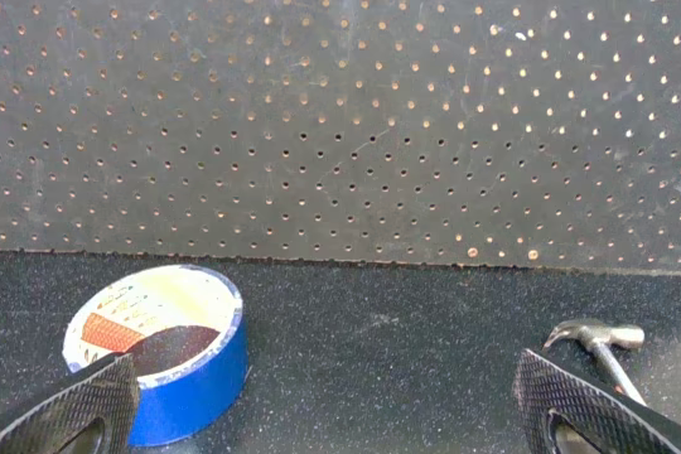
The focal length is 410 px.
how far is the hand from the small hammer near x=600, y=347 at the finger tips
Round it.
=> 25 cm
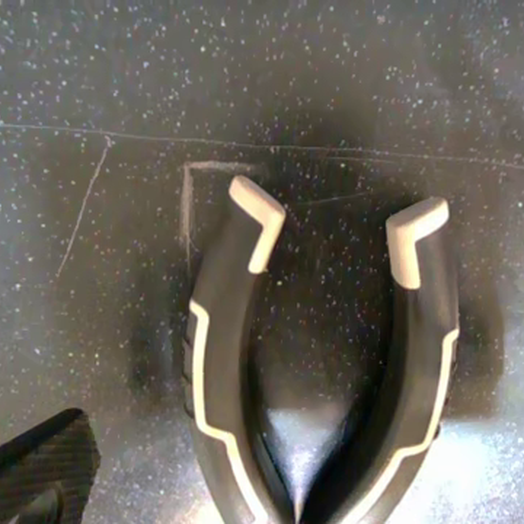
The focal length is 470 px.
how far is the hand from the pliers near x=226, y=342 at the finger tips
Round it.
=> 3 cm
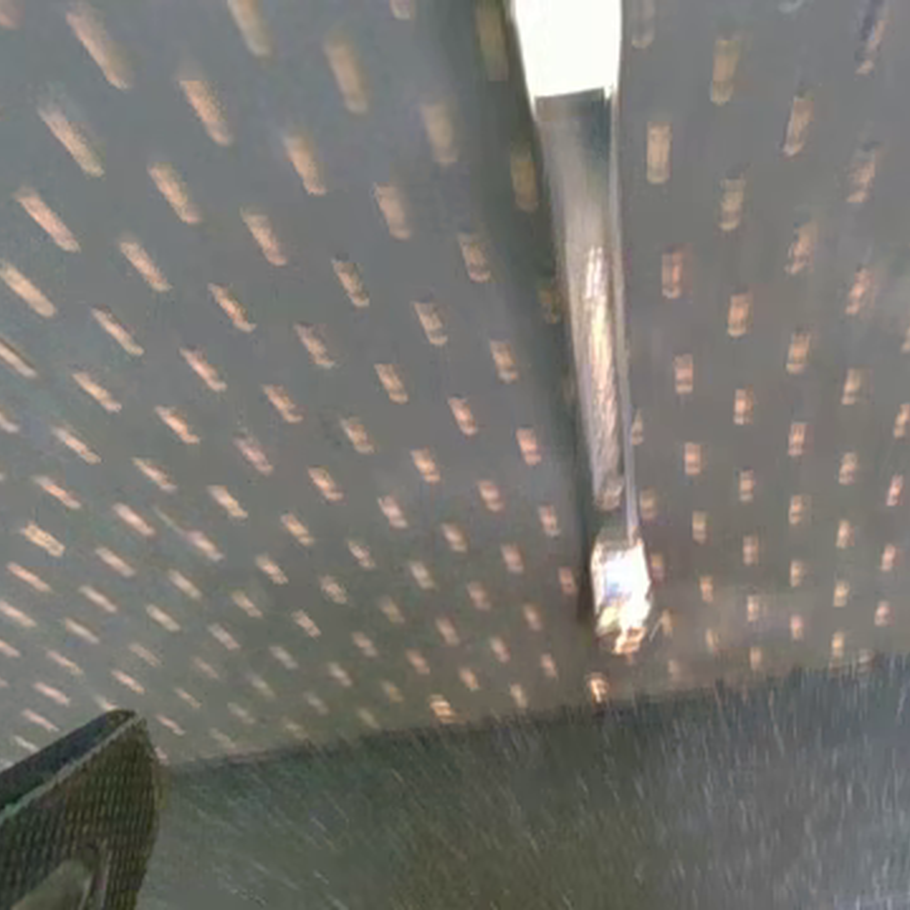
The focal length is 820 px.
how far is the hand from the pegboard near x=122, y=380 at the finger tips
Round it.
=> 14 cm
